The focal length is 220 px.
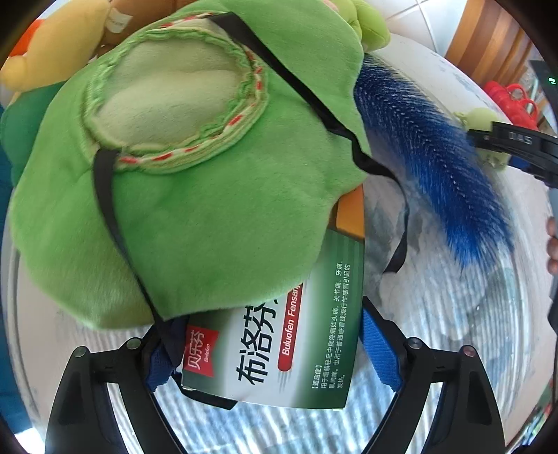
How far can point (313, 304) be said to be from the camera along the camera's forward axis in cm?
9.2

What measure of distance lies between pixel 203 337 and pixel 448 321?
0.535ft

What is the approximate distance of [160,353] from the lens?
0.222 ft

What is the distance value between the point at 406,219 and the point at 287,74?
0.396ft

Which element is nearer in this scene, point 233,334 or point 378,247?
point 233,334

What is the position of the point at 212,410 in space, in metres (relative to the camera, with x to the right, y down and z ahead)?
(-0.040, 0.112, 0.102)

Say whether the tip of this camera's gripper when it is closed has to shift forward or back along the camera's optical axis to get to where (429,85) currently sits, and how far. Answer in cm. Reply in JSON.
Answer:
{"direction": "forward", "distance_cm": 7.0}

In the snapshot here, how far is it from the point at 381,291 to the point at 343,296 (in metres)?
0.046

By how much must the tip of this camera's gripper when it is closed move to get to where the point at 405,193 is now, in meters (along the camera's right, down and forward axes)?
(0.101, -0.069, 0.011)

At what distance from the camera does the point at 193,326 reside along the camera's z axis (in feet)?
0.276

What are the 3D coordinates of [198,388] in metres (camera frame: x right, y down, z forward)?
(-0.035, 0.068, 0.075)

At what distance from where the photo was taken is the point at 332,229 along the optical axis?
0.101 meters

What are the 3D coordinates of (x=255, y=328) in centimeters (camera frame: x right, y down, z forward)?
(-0.9, 3.9, 8.7)

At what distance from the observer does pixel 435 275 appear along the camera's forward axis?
0.123 metres

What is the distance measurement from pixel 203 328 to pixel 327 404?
0.224ft

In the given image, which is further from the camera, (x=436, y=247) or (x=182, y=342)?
(x=436, y=247)

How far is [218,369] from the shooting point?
0.261 ft

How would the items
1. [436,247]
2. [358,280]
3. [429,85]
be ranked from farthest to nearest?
[429,85] > [436,247] > [358,280]

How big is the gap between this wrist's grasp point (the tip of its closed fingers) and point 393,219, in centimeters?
9.8

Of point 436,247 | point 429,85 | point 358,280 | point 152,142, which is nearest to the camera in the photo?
point 152,142

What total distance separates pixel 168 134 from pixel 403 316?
0.551 ft

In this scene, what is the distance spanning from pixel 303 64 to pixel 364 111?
0.288 ft

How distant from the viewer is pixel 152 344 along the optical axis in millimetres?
67

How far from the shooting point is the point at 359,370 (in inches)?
4.24

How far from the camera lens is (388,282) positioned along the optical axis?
124 millimetres

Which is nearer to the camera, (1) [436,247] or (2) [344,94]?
(2) [344,94]

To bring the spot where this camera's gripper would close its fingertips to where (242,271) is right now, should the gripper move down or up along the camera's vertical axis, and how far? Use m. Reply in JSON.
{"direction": "up", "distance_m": 0.022}
